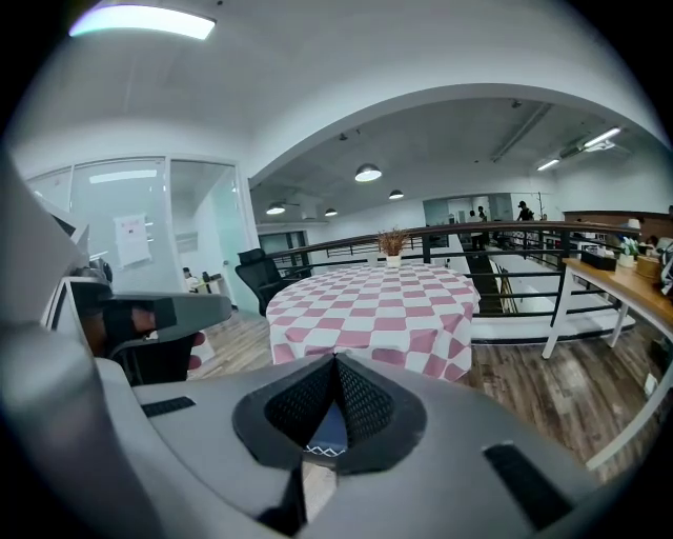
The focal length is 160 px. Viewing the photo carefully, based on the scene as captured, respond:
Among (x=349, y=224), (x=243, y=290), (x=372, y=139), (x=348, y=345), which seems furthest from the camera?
(x=349, y=224)

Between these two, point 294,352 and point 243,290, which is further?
point 243,290

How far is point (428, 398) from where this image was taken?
53 mm

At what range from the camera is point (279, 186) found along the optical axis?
15.335 ft

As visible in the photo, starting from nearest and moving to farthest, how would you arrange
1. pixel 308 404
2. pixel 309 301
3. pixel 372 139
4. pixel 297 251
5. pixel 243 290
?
pixel 308 404, pixel 309 301, pixel 297 251, pixel 243 290, pixel 372 139

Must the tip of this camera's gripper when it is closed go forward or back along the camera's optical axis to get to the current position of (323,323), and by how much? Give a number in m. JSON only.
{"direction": "forward", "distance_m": 0.374}

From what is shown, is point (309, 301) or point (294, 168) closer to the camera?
point (309, 301)

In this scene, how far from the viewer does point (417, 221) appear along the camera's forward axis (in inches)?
203.60

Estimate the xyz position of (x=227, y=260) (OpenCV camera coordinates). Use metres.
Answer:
(-1.879, -0.222, 2.429)

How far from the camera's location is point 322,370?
0.09 meters

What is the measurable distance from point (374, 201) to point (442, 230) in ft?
16.14

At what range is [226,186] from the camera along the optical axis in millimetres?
1945

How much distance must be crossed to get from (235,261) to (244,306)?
0.82 meters

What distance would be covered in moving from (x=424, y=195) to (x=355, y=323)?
228.74 inches

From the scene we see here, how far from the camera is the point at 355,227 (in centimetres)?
631.4

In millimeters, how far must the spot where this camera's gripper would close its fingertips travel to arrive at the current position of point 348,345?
284

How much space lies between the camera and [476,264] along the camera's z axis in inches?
151.37

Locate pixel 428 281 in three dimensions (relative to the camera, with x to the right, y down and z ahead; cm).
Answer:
(42.0, 3.8, 66.0)

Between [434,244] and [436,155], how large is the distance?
3.33m

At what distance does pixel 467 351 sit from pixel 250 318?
2829 mm

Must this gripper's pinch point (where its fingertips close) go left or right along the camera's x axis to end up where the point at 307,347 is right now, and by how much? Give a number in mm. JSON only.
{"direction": "left", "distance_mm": 68}

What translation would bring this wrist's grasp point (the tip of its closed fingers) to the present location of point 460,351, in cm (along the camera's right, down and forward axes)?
(39.3, 18.9, 28.3)

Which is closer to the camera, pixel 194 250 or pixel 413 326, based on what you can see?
pixel 413 326

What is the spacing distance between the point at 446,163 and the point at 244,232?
5.87 meters

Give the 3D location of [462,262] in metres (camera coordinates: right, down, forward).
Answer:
(3.366, -0.286, 3.574)

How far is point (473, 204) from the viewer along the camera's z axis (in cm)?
433.1

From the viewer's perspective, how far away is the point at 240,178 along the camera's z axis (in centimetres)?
182.0
